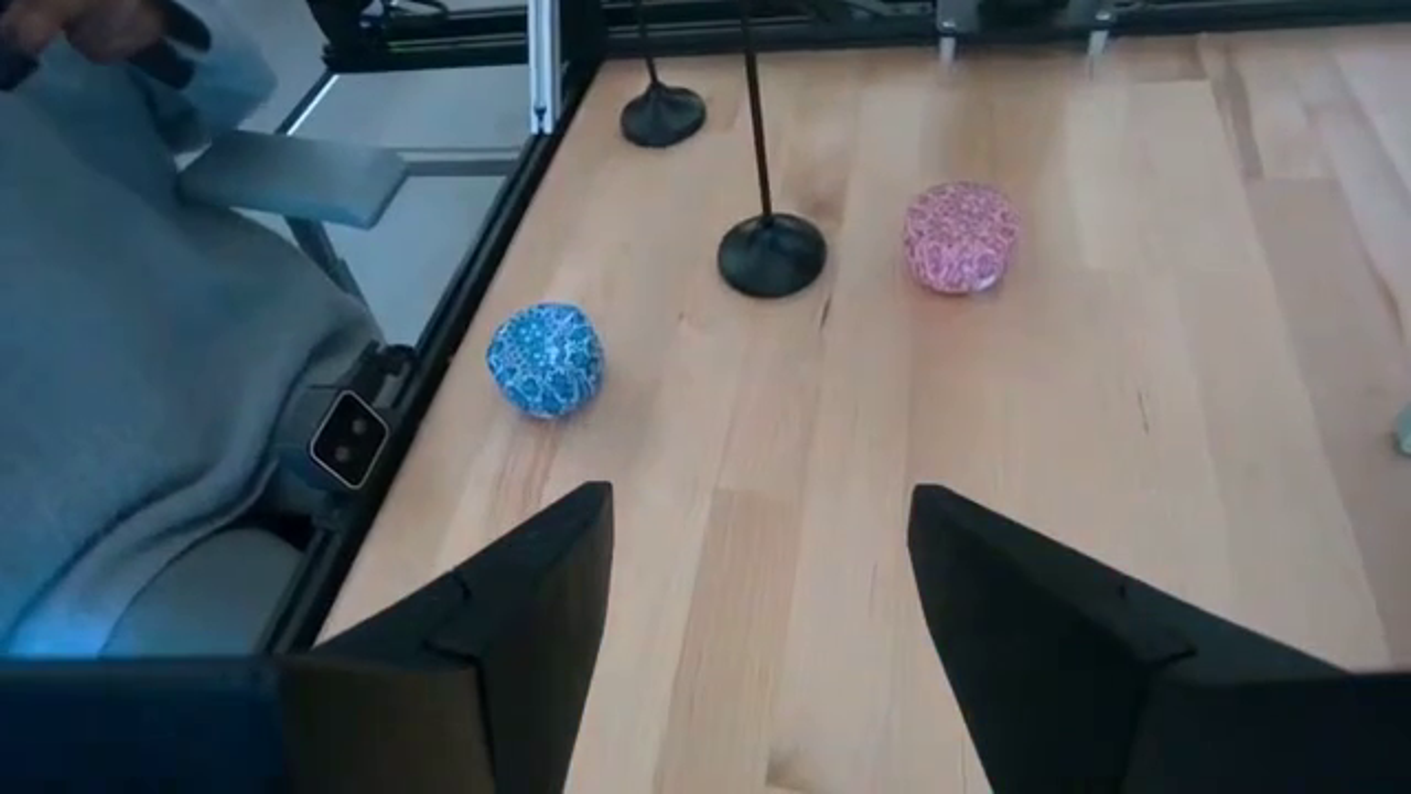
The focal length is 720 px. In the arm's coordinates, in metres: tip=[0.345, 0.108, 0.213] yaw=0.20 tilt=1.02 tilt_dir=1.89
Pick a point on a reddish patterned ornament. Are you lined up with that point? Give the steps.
Reddish patterned ornament: pixel (962, 219)
Going straight down, the gripper lands at: (833, 774)
Gap right in the image: about 0.101 m
Gap up in the image: about 0.266 m
Image right, in the arm's axes = (cos(yaw), sin(yaw)) = (cos(0.20), sin(0.20)) = (0.980, 0.199)
Image up, in the arm's axes = (-sin(yaw), cos(yaw)) = (-0.199, 0.980)
Move = gap right * image right + gap up * image up = 0.101 * (0.980, 0.199) + 0.266 * (-0.199, 0.980) = (0.046, 0.281) m
Goal = tip + move = (0.345, 0.108) + (0.046, 0.281) = (0.391, 0.389) m
Distance to move = sqrt(0.046^2 + 0.281^2) = 0.285 m
Lined up (within 0.02 m)? 0.285 >= 0.02, so no
